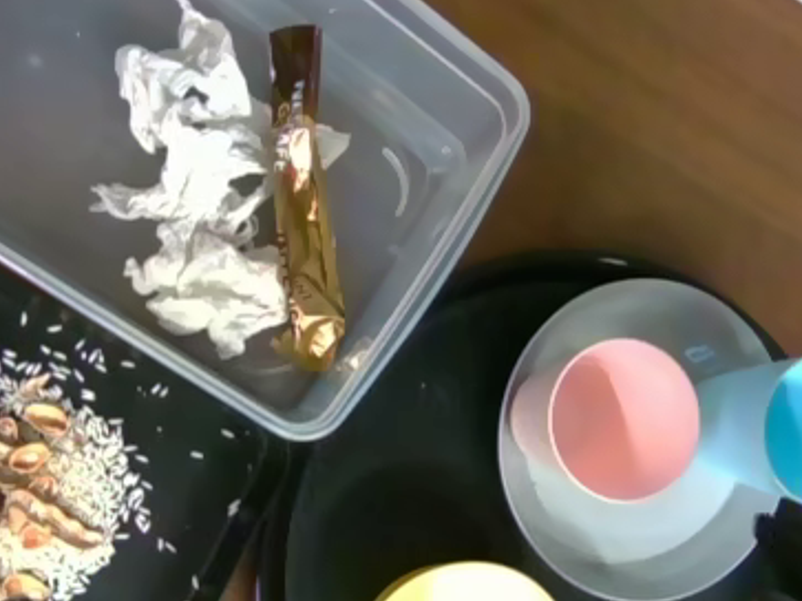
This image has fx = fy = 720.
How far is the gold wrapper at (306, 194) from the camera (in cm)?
34.1
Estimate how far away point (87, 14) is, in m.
0.36
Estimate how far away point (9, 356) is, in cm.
34.9
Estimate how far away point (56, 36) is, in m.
0.36
